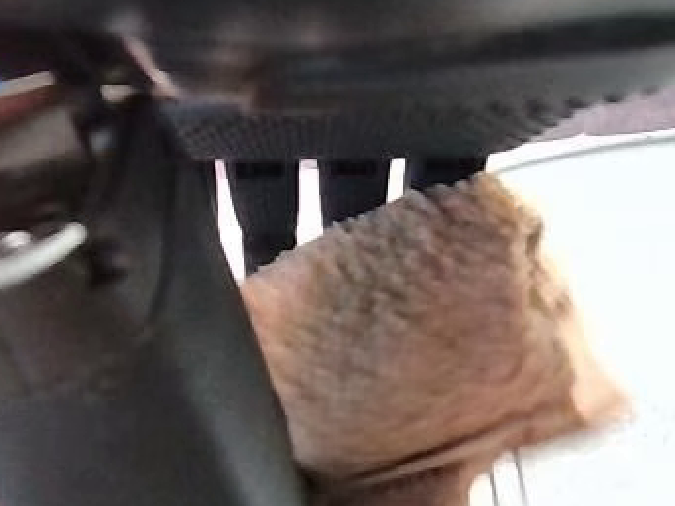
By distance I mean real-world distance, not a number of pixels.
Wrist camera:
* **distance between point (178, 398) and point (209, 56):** 3.4 centimeters
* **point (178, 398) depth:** 6.0 centimeters
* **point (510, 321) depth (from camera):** 9.3 centimeters
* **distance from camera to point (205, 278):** 6.5 centimeters
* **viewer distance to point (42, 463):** 5.8 centimeters
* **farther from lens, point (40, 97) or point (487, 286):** point (487, 286)
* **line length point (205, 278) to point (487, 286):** 4.6 centimeters
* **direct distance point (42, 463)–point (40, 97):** 3.6 centimeters
